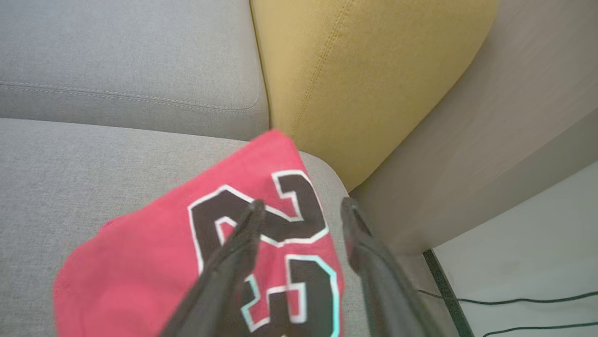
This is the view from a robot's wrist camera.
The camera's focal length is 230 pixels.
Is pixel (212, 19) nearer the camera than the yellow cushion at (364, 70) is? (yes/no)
no
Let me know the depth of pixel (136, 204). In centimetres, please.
~23.4 centimetres
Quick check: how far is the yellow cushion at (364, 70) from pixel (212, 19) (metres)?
~0.445 metres
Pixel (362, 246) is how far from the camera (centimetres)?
~8.0 centimetres
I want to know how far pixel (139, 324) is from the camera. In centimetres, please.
~12.8 centimetres
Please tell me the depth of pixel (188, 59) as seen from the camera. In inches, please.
~17.5 inches
